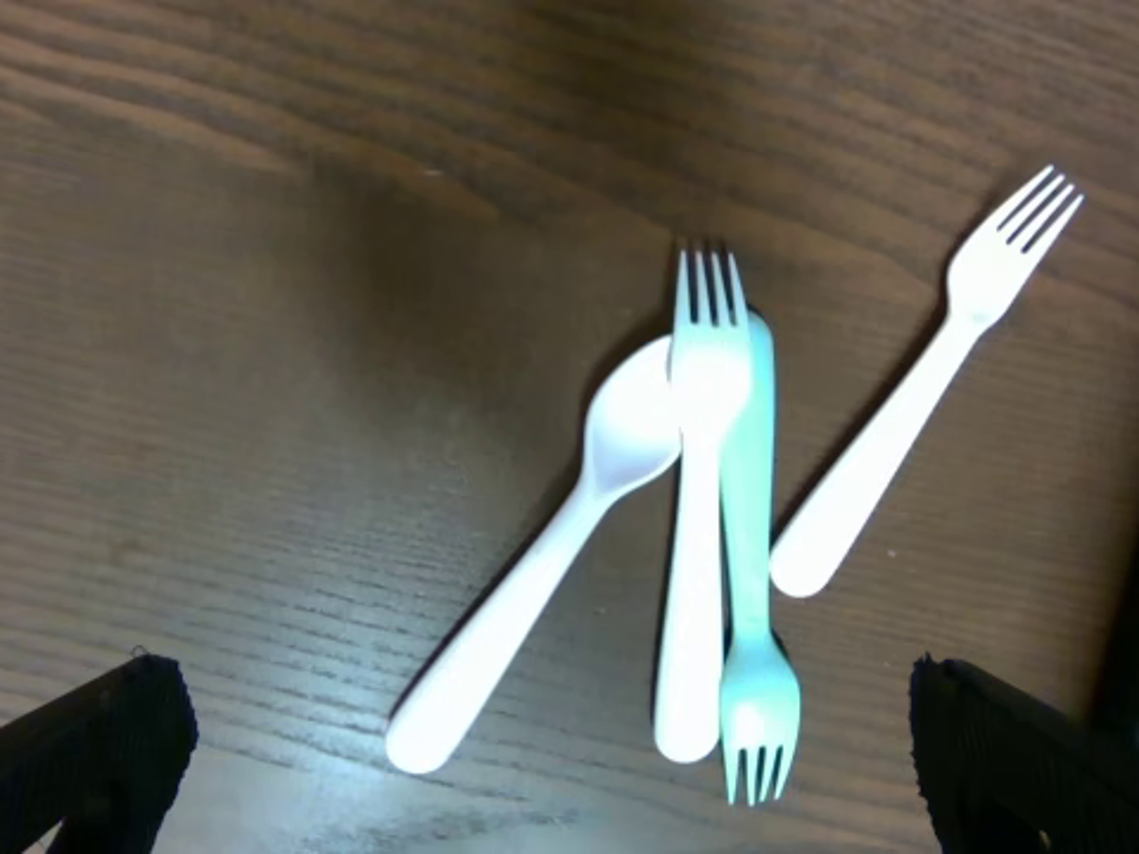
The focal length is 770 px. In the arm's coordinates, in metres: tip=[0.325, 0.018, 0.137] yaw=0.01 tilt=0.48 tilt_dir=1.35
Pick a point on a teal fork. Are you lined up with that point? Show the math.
Teal fork: at (760, 686)
Going straight down, the gripper lands at: (482, 540)
Gap right in the image ≈ 0.087 m
Gap up in the image ≈ -0.045 m
Image right, in the arm's axes = (cos(yaw), sin(yaw)) = (cos(0.01), sin(0.01)) = (1.000, 0.010)
Image up, in the arm's axes = (-sin(yaw), cos(yaw)) = (-0.010, 1.000)
Move = gap right × image right + gap up × image up = 0.087 × (1.000, 0.010) + (-0.045) × (-0.010, 1.000) = (0.087, -0.044) m
Goal = tip + move = (0.325, 0.018) + (0.087, -0.044) = (0.412, -0.026) m
Distance to move = √(0.087² + (-0.044)²) = 0.097 m
Lined up (within 0.02 m)? 0.097 ≥ 0.02, so no
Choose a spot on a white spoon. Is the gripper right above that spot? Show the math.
White spoon: at (634, 425)
Going straight down, the gripper lands at: (482, 540)
Gap right in the image ≈ 0.046 m
Gap up in the image ≈ 0.037 m
Image right, in the arm's axes = (cos(yaw), sin(yaw)) = (cos(0.01), sin(0.01)) = (1.000, 0.010)
Image up, in the arm's axes = (-sin(yaw), cos(yaw)) = (-0.010, 1.000)
Move = gap right × image right + gap up × image up = 0.046 × (1.000, 0.010) + 0.037 × (-0.010, 1.000) = (0.046, 0.037) m
Goal = tip + move = (0.325, 0.018) + (0.046, 0.037) = (0.371, 0.055) m
Distance to move = √(0.046² + 0.037²) = 0.059 m
Lined up (within 0.02 m)? 0.059 ≥ 0.02, so no
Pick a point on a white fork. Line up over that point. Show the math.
White fork: at (1002, 250)
Going straight down, the gripper lands at: (482, 540)
Gap right in the image ≈ 0.171 m
Gap up in the image ≈ 0.096 m
Image right, in the arm's axes = (cos(yaw), sin(yaw)) = (cos(0.01), sin(0.01)) = (1.000, 0.010)
Image up, in the arm's axes = (-sin(yaw), cos(yaw)) = (-0.010, 1.000)
Move = gap right × image right + gap up × image up = 0.171 × (1.000, 0.010) + 0.096 × (-0.010, 1.000) = (0.170, 0.098) m
Goal = tip + move = (0.325, 0.018) + (0.170, 0.098) = (0.495, 0.116) m
Distance to move = √(0.170² + 0.098²) = 0.196 m
Lined up before moving (within 0.02 m)? 0.196 ≥ 0.02, so no
